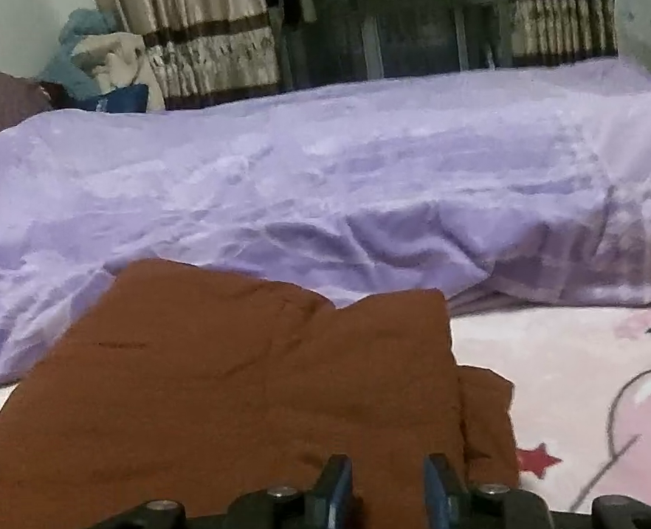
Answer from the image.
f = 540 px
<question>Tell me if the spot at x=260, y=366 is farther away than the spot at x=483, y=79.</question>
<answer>no</answer>
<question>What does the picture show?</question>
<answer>A folded brown cloth lies in front of a gripper on a bed, with a rumpled purple cover behind it and curtains in the background.</answer>
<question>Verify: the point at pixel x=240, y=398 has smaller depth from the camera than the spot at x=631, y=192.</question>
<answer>yes</answer>
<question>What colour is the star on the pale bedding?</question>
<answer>The star is red.</answer>
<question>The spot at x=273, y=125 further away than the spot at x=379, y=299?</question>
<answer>yes</answer>
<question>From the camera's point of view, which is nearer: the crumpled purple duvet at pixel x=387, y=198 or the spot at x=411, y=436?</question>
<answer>the spot at x=411, y=436</answer>
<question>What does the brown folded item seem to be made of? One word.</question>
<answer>Fabric</answer>
